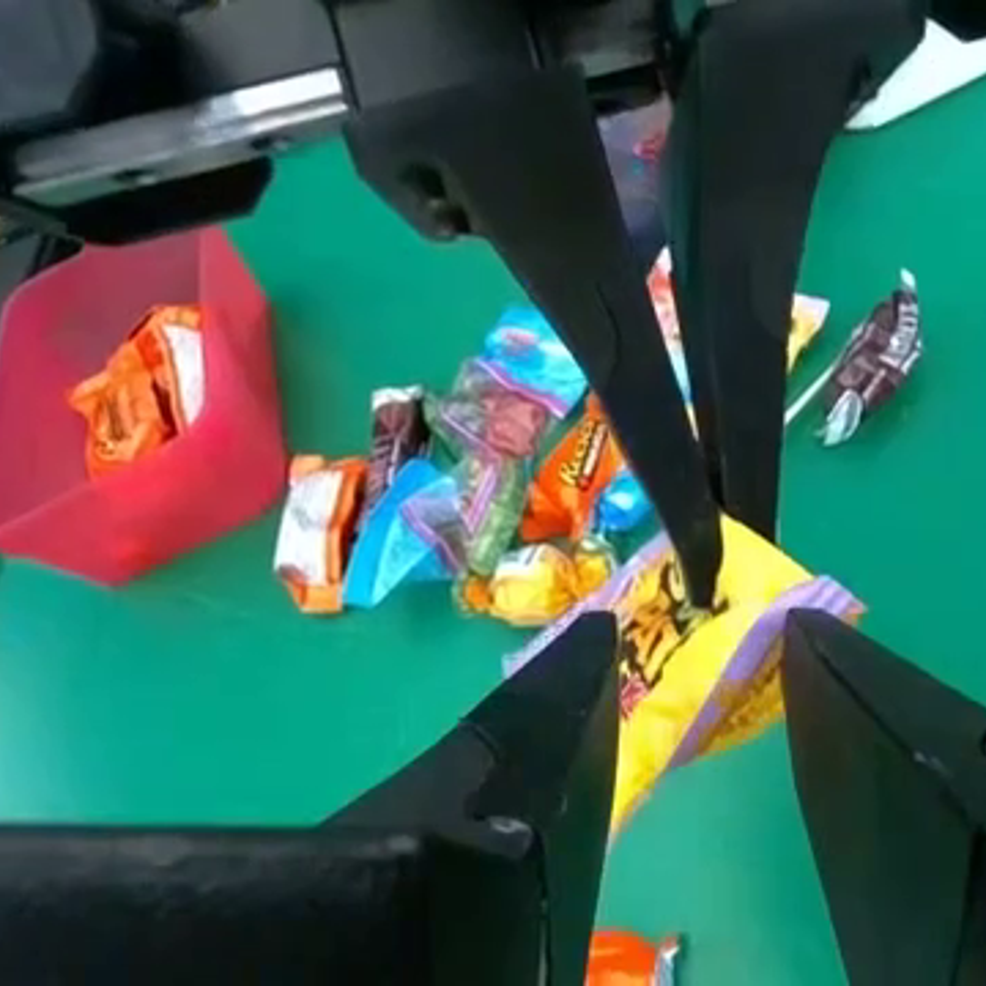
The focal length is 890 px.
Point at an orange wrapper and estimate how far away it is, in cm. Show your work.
Location: (321, 510)
Endpoints: (303, 608), (330, 460)
Span in the image = √((330 - 303)² + (608 - 460)²) = 150 px
Real span ≈ 6.8 cm
Depth = focal length · real span / span in the image = 890 · 6.8 / 150 = 40.3 cm
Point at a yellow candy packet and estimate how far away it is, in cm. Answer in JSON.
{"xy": [699, 658], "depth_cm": 12.0}
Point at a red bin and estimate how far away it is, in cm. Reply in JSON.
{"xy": [102, 524], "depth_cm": 39.1}
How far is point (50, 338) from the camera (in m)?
0.484
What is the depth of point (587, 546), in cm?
32.8
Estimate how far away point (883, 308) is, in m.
0.340
